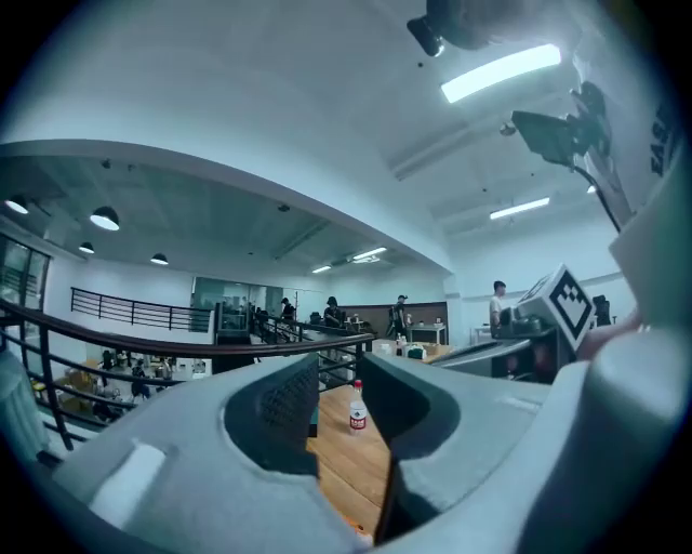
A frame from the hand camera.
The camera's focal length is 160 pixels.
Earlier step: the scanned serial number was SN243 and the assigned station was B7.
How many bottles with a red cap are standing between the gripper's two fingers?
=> There is one bottle with a red cap between the fingers.
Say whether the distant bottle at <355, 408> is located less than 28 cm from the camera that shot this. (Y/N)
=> N.
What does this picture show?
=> A wide-angle view from a gripper shows a bottle on a wooden table between its fingers, with dark railings, several people and a large white-walled room with ceiling lights behind.
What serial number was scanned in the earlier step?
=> SN243
